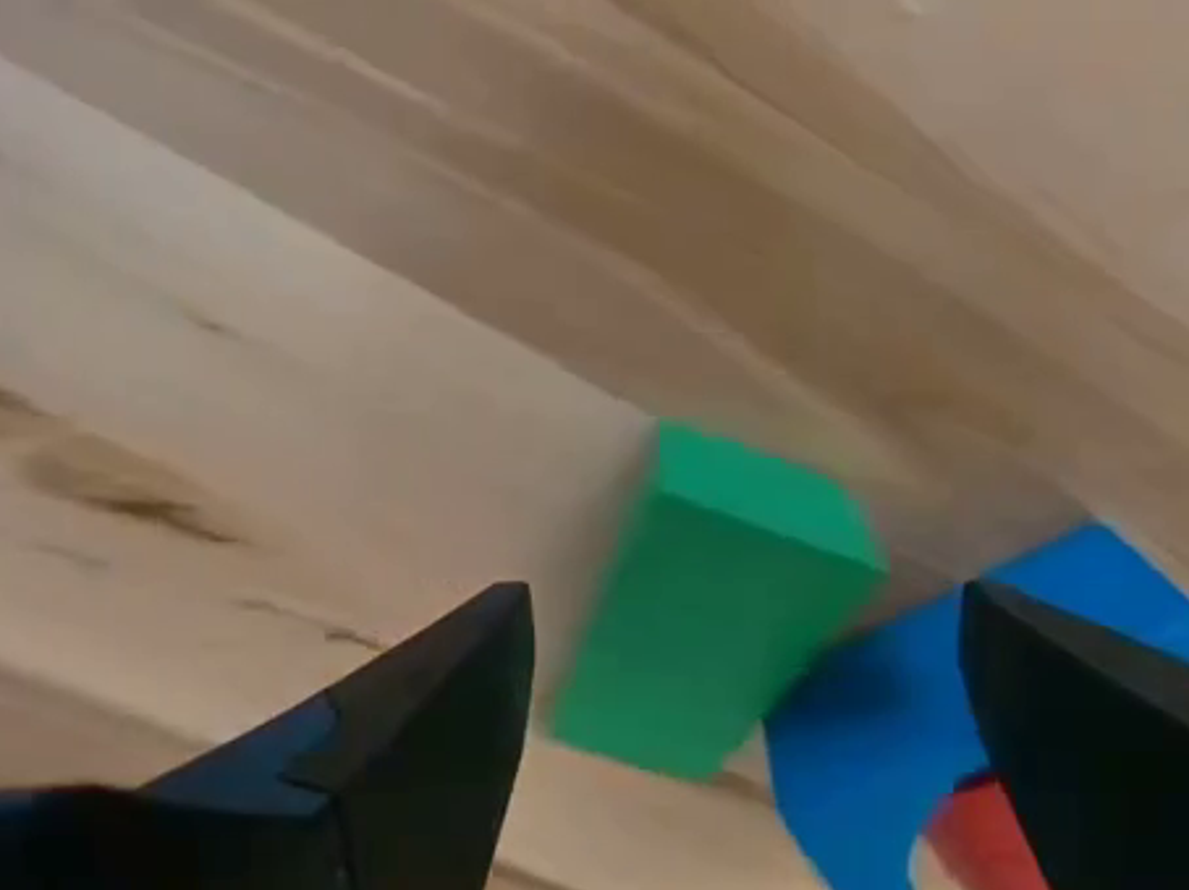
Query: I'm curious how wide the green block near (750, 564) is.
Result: A grasp on the green block near (750, 564) requires a jaw opening of about 0.033 metres.
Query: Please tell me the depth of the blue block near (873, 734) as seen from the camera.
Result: The distance from the camera to the blue block near (873, 734) comes out to 0.121 metres.
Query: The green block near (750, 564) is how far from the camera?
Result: The green block near (750, 564) has a depth from the camera of 0.117 metres.
